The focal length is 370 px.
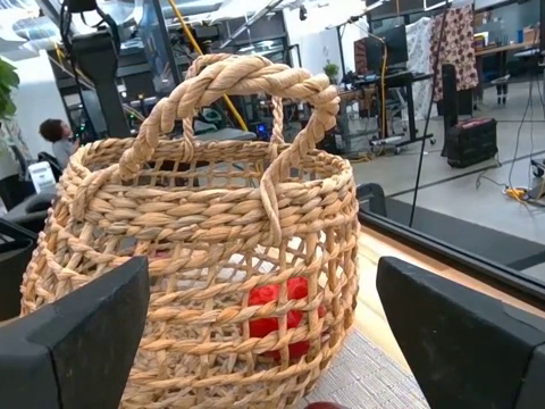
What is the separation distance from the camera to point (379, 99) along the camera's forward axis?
481.6 cm

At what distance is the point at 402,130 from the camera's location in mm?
4944

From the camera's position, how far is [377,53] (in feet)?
15.434

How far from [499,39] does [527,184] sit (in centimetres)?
265.4

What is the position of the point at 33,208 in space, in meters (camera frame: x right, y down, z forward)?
(-0.681, 0.011, 0.982)

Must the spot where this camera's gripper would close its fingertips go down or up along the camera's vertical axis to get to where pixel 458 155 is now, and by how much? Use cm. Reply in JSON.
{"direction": "up", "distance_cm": 50.7}

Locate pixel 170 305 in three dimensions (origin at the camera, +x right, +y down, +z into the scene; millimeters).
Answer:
(-52, 52, 184)

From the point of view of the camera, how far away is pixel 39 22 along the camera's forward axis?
435.1 centimetres

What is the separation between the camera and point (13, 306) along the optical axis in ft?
1.737

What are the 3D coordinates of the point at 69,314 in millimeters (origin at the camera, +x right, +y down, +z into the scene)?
(-38, 21, 65)

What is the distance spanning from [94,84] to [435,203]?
291.9cm

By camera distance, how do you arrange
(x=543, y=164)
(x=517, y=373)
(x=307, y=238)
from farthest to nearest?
(x=543, y=164) > (x=307, y=238) > (x=517, y=373)

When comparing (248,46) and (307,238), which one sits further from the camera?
(248,46)

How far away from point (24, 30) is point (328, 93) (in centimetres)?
565.2

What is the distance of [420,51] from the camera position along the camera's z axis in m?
4.615

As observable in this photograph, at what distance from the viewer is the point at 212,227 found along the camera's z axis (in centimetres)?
17.8

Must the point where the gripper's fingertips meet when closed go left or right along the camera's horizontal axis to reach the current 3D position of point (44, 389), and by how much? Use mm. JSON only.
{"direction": "left", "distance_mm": 34}

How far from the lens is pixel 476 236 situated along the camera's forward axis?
2427mm

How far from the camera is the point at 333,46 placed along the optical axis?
199.64 inches

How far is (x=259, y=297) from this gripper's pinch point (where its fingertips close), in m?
0.099

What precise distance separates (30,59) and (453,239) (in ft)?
16.820

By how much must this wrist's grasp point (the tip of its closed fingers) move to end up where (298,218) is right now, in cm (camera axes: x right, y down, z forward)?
(1.4, -1.2, 9.3)

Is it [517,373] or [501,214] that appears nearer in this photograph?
[517,373]

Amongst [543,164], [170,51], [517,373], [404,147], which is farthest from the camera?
[404,147]

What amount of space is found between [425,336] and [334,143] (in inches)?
209.54

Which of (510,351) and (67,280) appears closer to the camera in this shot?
(510,351)

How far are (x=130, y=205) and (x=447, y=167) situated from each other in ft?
13.843
